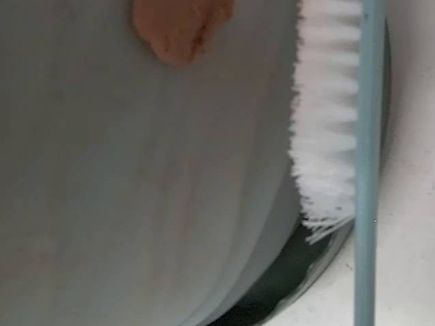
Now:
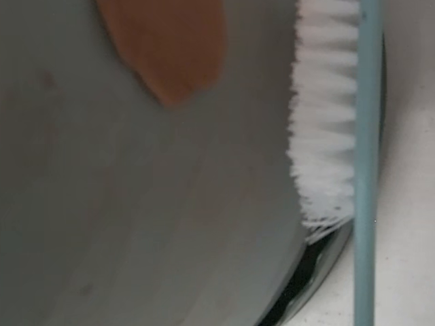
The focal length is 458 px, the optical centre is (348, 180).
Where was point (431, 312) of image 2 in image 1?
out of view
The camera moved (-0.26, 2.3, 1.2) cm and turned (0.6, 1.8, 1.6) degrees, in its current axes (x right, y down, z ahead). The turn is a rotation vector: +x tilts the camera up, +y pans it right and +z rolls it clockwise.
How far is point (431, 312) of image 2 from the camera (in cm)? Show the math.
In image 1: out of view, so can't triangulate
Depth ≈ 15.9 cm
